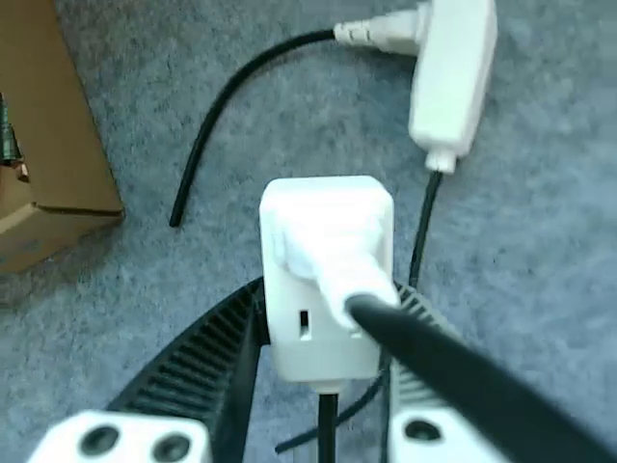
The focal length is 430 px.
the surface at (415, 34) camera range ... 6.5 inches
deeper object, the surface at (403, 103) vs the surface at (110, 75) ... The surface at (110, 75)
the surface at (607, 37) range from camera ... 6.6 inches
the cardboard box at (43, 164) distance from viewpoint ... 8.0 inches
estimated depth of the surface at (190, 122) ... 9.4 inches
